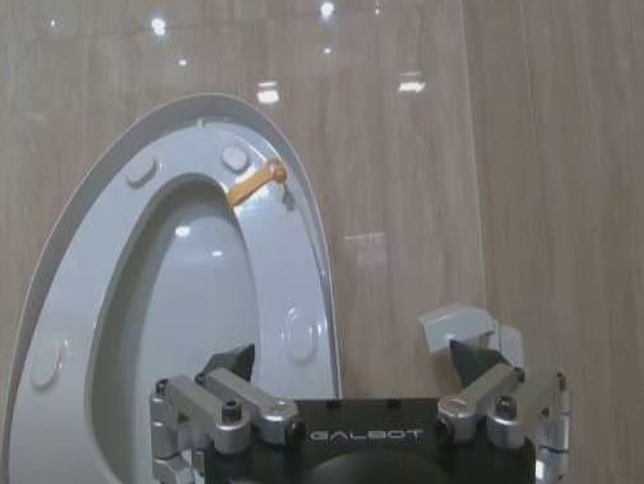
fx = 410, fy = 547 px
### What's the distance to point [260, 208] from the camera position?
52.8 cm

### What's the z-distance of point [623, 3] from the camera?
37.0 cm

### From the camera, how far is point [95, 66]?
86.6 cm

### Tell me the distance from the viewpoint to point [274, 240].
51.2 cm

### Need the closer of point [11, 424] and point [534, 334] to the camera.
point [11, 424]

